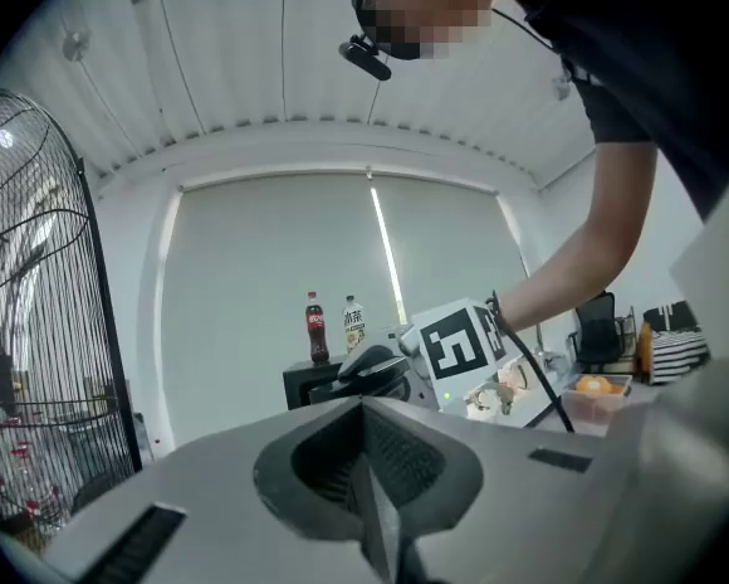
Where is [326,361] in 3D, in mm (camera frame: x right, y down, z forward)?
(-119, 218, 562)

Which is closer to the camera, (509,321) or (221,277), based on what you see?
(509,321)

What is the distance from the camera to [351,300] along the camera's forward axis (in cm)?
75.7

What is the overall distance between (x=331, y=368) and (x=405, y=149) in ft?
6.66

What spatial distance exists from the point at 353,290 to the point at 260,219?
922mm

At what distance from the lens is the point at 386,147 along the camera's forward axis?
5.183ft

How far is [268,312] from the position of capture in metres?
1.17

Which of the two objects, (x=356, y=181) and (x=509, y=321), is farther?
(x=356, y=181)

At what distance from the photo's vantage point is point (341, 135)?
1427 mm

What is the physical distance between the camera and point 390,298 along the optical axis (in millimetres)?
1396

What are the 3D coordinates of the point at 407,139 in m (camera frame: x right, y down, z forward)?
(0.435, -1.503, 1.587)

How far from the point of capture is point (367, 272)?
141.1cm

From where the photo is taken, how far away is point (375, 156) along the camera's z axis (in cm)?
159.8

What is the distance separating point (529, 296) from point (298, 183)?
5.887 feet

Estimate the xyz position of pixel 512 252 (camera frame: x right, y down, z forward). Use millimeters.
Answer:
(1724, -480, 1914)

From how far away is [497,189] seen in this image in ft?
6.75

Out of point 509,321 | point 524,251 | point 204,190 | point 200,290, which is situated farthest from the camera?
point 524,251

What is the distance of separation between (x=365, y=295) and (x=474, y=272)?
43.23 inches

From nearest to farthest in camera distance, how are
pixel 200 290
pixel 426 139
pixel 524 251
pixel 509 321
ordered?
pixel 509 321 → pixel 200 290 → pixel 426 139 → pixel 524 251

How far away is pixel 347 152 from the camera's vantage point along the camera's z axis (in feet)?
5.00

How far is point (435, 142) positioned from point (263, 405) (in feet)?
9.05

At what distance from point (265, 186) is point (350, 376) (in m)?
1.76

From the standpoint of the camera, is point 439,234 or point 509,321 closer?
point 509,321
